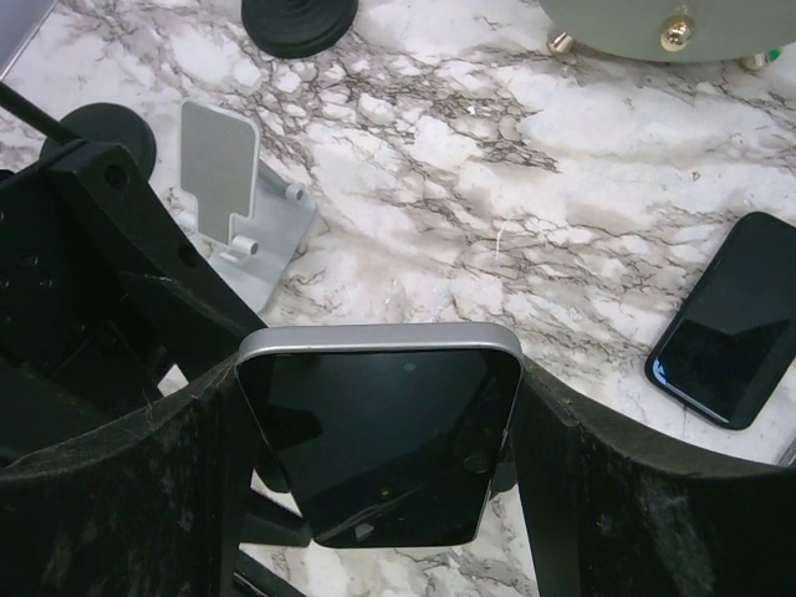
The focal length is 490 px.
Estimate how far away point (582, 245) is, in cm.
37.7
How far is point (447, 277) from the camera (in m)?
0.39
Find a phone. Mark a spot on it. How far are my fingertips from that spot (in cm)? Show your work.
Where the fingertips would meet: at (382, 366), depth ≈ 14.9 cm
Phone: at (382, 417), depth ≈ 13.0 cm
Forward = object depth - fingertip depth = 13.0 - 14.9 = -1.9 cm
Right of the fingertips ≈ 0.1 cm
Down from the fingertips ≈ 1.1 cm
Distance = sqrt(forward^2 + right^2 + down^2) = sqrt((-1.9)^2 + 0.1^2 + 1.1^2) = 2.2 cm
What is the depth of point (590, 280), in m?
0.37
